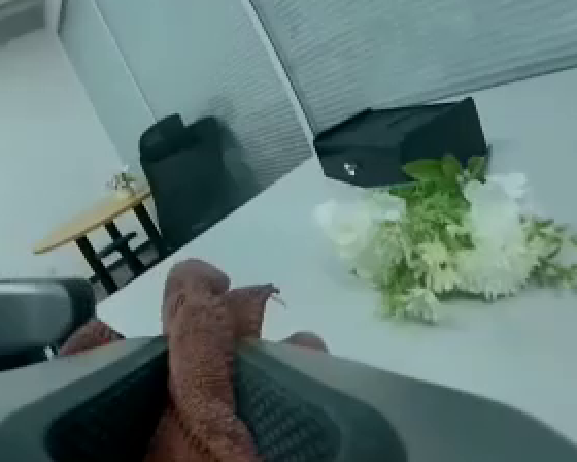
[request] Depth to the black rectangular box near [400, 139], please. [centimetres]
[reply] approx. 37.3 cm
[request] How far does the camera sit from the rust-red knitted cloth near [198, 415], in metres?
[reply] approx. 0.086 m
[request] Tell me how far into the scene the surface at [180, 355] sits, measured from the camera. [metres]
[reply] approx. 0.096 m
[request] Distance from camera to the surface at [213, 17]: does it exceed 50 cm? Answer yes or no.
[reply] yes
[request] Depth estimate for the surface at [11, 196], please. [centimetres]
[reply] approx. 195.0 cm
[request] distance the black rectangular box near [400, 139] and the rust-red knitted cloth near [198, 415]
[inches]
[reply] approx. 14.5 in
